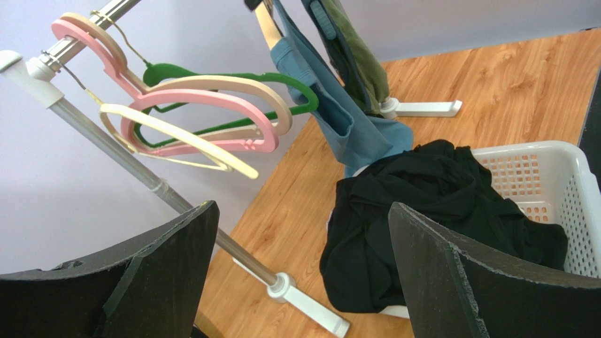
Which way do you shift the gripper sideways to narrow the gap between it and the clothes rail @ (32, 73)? left
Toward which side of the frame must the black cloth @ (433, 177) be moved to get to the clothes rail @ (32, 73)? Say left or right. left
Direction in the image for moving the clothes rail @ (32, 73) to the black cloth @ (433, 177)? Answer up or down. down
